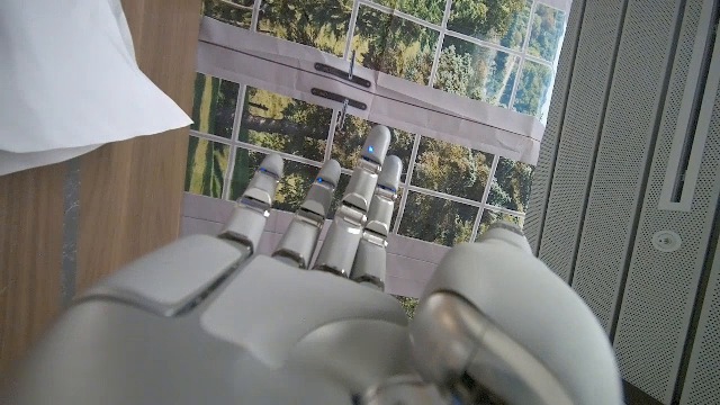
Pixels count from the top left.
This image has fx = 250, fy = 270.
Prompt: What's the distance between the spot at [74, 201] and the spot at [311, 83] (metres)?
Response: 0.413 metres.

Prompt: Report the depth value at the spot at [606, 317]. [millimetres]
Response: 1049 millimetres.

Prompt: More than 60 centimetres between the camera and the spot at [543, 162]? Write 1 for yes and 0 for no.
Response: 1

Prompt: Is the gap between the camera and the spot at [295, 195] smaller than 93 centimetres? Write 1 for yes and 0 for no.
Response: 1

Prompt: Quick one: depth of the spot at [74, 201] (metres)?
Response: 0.280 metres.

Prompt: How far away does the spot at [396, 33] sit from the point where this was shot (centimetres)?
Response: 54.8 centimetres.

